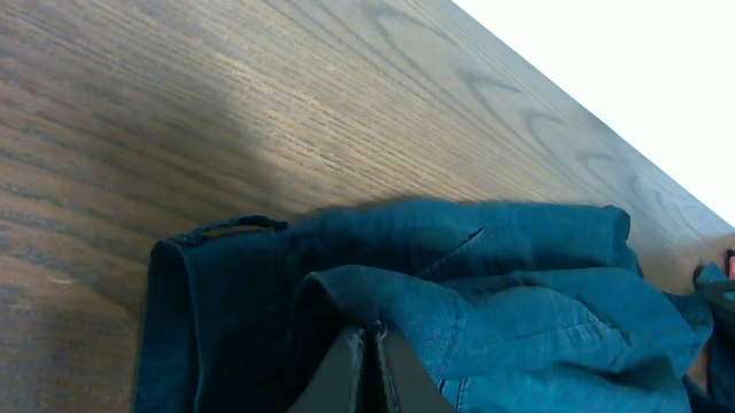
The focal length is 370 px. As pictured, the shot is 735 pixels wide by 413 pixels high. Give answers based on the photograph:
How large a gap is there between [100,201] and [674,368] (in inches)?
16.19

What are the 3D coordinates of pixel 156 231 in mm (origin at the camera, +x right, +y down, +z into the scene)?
(-90, 10, 156)

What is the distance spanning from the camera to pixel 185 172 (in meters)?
0.171

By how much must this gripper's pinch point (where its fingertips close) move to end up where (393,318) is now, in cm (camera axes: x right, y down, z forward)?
(1.0, 1.1, 5.4)

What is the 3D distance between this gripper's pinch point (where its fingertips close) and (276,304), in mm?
86

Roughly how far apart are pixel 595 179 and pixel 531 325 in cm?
31.2

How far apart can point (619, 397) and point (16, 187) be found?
13.97 inches

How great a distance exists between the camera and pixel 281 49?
0.755ft

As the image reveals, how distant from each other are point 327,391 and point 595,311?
0.962 ft

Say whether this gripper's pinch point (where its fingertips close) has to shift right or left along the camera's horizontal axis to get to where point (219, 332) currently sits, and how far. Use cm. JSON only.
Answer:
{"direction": "left", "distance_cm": 6.1}

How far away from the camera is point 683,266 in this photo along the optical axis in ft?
1.773

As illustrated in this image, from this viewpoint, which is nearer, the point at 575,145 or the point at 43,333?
the point at 43,333

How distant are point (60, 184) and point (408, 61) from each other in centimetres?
24.7

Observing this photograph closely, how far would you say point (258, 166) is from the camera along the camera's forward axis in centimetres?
19.4

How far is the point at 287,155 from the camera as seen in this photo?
0.206 m

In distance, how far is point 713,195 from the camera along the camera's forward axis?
27.40 inches

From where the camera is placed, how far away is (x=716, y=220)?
0.761m

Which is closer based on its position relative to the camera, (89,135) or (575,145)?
(89,135)

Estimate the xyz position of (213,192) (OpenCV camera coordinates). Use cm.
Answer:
(-7.4, -0.7, 17.6)

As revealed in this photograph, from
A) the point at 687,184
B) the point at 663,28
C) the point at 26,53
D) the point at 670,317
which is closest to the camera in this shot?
the point at 26,53

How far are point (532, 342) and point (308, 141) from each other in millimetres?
178

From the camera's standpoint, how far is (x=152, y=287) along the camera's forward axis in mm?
145

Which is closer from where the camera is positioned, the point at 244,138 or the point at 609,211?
the point at 244,138

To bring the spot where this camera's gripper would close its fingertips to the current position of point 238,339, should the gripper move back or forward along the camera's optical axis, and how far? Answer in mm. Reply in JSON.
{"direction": "forward", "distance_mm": 61}

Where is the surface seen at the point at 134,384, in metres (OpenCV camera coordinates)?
(-0.086, 0.065, 0.134)

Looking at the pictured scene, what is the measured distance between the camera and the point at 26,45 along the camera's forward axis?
151mm

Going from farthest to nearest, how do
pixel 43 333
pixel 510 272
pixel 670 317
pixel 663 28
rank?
pixel 663 28, pixel 670 317, pixel 510 272, pixel 43 333
